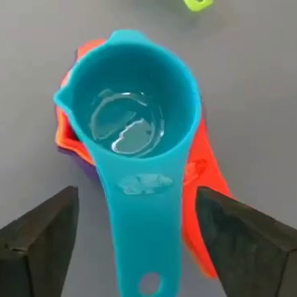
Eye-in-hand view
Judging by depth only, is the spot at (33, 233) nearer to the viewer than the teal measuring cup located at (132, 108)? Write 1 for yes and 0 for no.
1
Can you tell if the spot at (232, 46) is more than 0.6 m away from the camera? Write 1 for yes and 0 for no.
0
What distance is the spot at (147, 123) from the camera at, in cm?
16.2
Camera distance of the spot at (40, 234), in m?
0.063
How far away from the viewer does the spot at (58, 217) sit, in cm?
7.5
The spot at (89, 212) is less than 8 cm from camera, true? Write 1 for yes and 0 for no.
0
